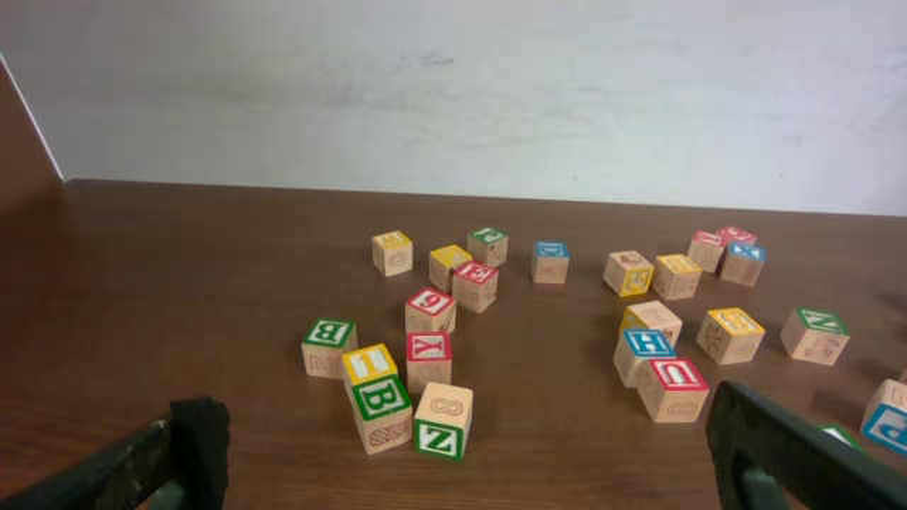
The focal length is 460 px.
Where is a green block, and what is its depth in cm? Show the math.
Location: (440, 438)
Opposite edges: (414, 434), (464, 445)
Size in the image = sqrt((464 - 414)^2 + (445 - 434)^2) = 51 px
Physical size ≈ 3.0 cm
Depth = focal length * physical size / size in the image = 460 * 3.0 / 51 = 27.1 cm
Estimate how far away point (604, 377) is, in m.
0.34
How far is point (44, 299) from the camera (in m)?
0.40
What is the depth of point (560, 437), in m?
0.30
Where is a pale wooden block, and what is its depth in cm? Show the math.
Location: (814, 332)
Opposite edges: (810, 360), (820, 310)
Size in the image = sqrt((820 - 810)^2 + (360 - 310)^2) = 51 px
Physical size ≈ 4.1 cm
Depth = focal length * physical size / size in the image = 460 * 4.1 / 51 = 37.0 cm
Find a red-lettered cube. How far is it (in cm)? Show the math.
Location: (672, 388)
Opposite edges: (673, 360), (673, 421)
Size in the image = 421 - 360 = 61 px
Physical size ≈ 4.0 cm
Depth = focal length * physical size / size in the image = 460 * 4.0 / 61 = 30.2 cm
